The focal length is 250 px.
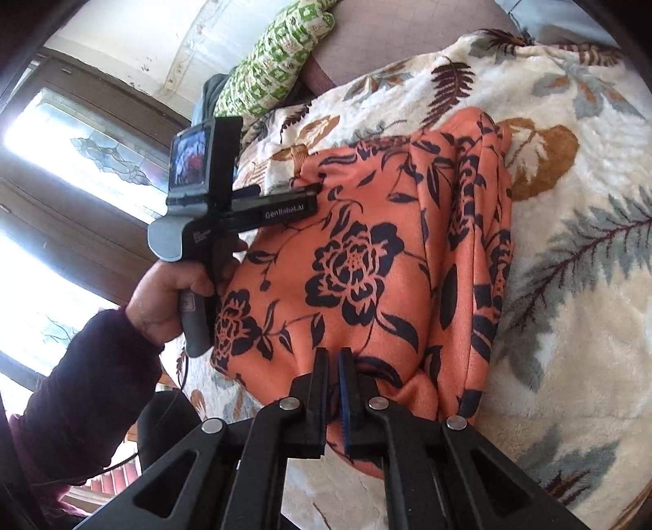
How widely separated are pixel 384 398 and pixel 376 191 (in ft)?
0.469

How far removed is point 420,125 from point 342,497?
37.7cm

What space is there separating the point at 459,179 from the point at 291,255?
13.5 centimetres

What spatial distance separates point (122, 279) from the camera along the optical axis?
0.859m

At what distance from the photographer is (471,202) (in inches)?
4.71

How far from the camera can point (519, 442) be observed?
0.076 meters

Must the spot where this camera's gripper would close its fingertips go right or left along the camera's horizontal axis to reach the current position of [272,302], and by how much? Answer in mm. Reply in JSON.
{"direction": "left", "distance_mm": 44}

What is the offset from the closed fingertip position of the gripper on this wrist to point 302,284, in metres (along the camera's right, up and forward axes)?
(-0.021, 0.039, 0.046)

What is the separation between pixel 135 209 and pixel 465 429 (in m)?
1.344

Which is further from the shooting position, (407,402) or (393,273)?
(393,273)

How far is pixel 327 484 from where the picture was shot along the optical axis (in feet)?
0.489

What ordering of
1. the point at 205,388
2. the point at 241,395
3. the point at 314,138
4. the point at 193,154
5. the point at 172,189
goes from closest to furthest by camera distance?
1. the point at 193,154
2. the point at 172,189
3. the point at 241,395
4. the point at 205,388
5. the point at 314,138

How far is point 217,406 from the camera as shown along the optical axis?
27.5 centimetres

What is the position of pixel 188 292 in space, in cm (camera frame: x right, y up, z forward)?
(-12.2, -0.4, 19.1)

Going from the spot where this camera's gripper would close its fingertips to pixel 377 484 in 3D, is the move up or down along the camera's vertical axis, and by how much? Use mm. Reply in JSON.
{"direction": "down", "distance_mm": 93}

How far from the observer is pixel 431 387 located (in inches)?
4.06

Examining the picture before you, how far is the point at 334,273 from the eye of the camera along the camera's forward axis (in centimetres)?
16.5

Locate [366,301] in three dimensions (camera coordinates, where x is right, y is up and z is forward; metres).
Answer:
(0.020, -0.008, 0.139)

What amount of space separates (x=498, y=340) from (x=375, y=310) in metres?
0.072

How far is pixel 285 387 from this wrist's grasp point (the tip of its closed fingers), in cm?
4.3

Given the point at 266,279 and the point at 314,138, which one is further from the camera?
the point at 314,138

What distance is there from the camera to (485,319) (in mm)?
100

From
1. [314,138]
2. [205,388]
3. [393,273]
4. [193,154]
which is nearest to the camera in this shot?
[393,273]

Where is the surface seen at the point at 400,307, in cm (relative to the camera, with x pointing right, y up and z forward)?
(3.5, -1.0, 12.3)

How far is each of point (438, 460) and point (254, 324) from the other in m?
0.153

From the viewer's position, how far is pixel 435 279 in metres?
0.125

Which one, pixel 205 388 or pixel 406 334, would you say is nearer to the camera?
pixel 406 334
